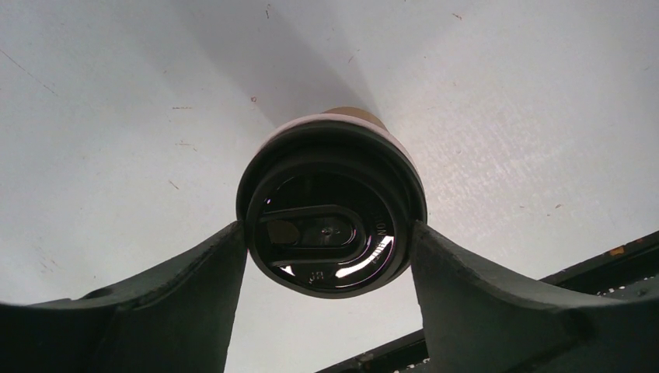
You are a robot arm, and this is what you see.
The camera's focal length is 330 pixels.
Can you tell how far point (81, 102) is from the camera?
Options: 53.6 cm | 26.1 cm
26.1 cm
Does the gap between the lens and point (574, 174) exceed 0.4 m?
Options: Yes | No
No
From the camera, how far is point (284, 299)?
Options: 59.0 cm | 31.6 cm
31.6 cm
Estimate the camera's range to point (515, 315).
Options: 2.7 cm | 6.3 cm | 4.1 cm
6.3 cm
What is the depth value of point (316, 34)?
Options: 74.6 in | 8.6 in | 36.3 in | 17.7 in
8.6 in
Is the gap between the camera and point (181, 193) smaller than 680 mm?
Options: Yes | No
Yes
